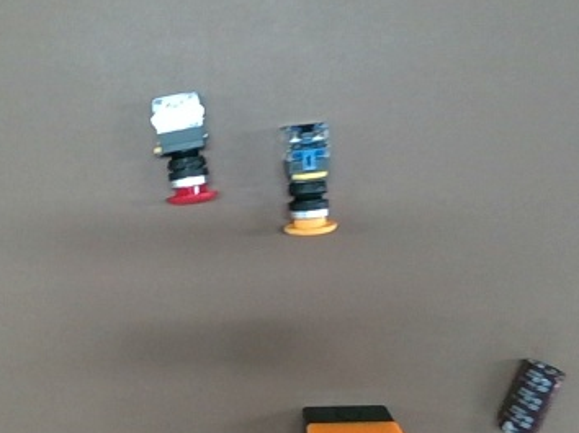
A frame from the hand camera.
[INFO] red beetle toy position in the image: Red beetle toy not found
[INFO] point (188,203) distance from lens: 18.4 inches
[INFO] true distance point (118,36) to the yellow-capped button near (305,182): 6.9 inches
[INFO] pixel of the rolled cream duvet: Can't see any rolled cream duvet
